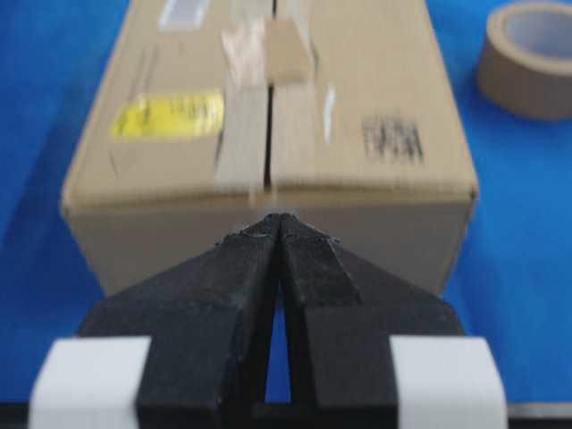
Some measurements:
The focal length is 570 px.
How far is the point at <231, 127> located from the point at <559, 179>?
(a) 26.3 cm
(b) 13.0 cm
(a)
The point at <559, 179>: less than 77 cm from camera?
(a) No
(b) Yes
(b)
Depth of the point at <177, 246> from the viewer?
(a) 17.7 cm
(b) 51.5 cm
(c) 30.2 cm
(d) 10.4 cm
(c)
